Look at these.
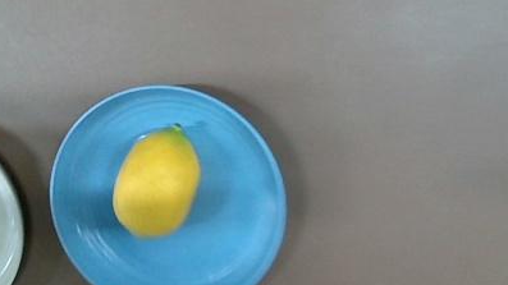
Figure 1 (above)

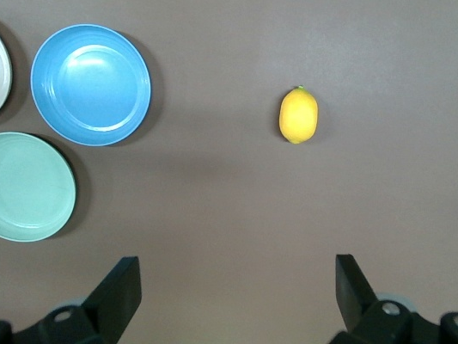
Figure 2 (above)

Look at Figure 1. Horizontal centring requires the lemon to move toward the right.
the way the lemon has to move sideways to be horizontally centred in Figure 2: left.
